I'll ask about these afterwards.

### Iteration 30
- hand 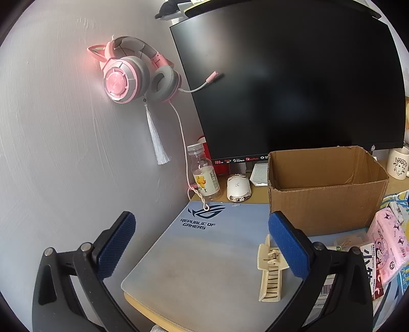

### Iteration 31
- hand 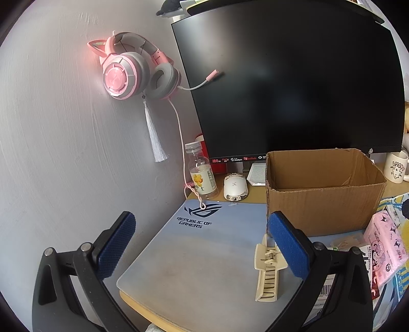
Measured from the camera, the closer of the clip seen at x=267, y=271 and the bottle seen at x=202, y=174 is the clip.
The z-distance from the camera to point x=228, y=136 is 34.6 centimeters.
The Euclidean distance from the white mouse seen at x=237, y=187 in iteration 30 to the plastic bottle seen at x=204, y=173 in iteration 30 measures 9.0 centimeters.
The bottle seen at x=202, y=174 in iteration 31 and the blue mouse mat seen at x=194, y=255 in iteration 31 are 19.6 centimeters apart.
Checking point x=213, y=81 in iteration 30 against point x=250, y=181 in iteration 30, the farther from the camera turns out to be point x=250, y=181 in iteration 30.
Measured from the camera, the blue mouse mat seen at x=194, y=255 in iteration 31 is 25.1 centimeters away.
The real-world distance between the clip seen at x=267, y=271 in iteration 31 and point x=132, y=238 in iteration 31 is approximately 28.4 centimeters.
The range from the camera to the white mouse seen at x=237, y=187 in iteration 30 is 38.3 centimeters.
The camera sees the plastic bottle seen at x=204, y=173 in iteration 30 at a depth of 38.7 centimeters.
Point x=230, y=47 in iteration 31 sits 24.2 centimeters from the camera.
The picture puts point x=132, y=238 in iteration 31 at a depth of 30.5 centimeters.
